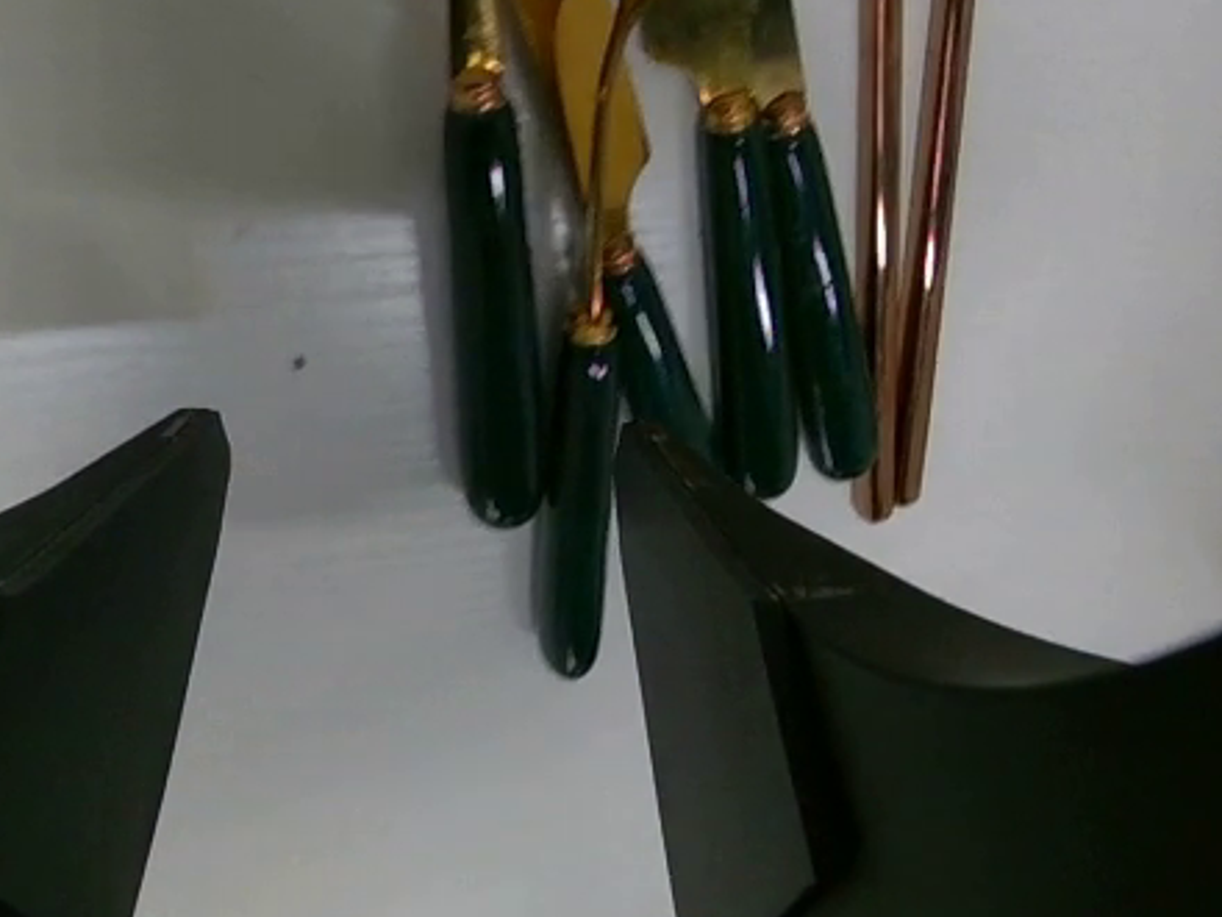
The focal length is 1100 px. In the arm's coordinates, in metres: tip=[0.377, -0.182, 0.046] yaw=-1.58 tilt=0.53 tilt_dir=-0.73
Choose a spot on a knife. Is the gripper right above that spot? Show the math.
Knife: pixel (717, 23)
Going straight down, the gripper lands at: (348, 336)
Error right in the image ≈ 0.058 m
Error up in the image ≈ 0.047 m
Image right, in the arm's axes = (cos(yaw), sin(yaw)) = (cos(-1.58), sin(-1.58)) = (-0.009, -1.000)
Image up, in the arm's axes = (-sin(yaw), cos(yaw)) = (1.000, -0.009)
Move = error right × image right + error up × image up = 0.058 × (-0.009, -1.000) + 0.047 × (1.000, -0.009) = (0.046, -0.058) m
Goal = tip + move = (0.377, -0.182) + (0.046, -0.058) = (0.423, -0.240) m
Distance to move = √(0.046² + (-0.058)²) = 0.074 m
Lined up (within 0.02 m)? 0.074 ≥ 0.02, so no
